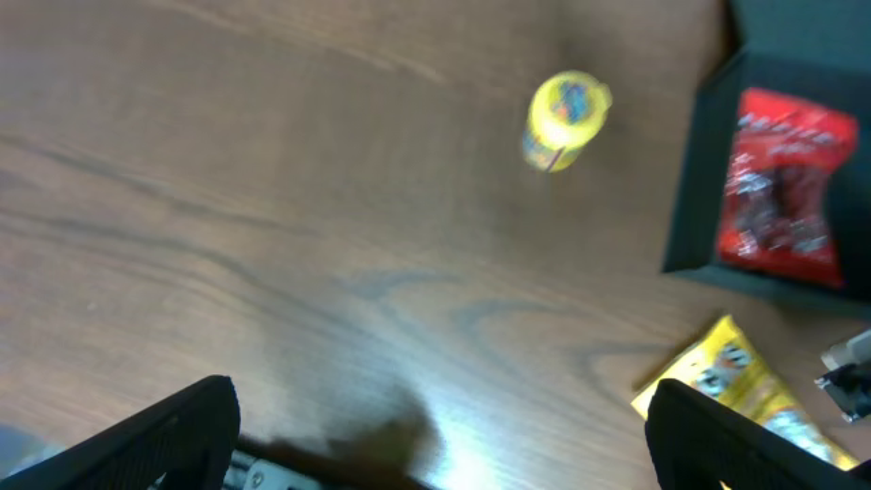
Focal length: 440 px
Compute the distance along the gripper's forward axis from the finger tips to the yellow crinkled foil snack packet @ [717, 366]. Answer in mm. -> ~219 millimeters
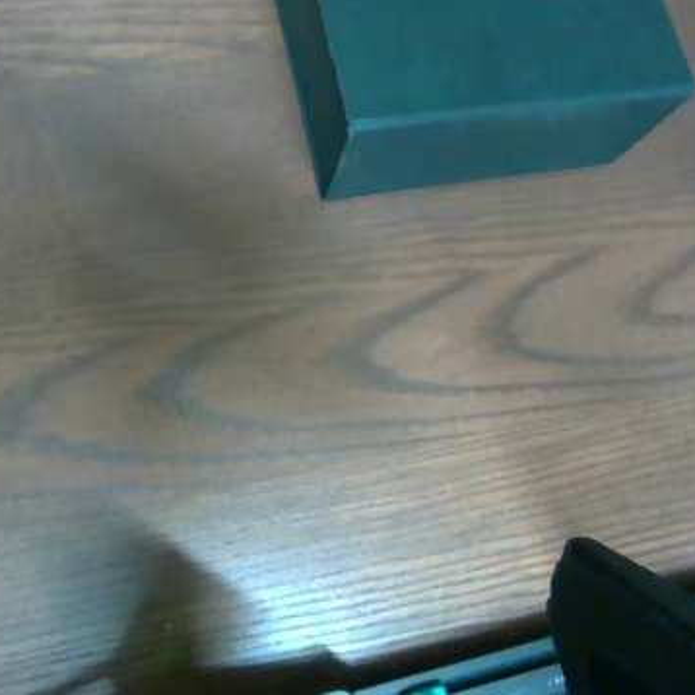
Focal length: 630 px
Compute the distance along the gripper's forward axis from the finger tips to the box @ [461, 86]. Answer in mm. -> ~285 millimeters
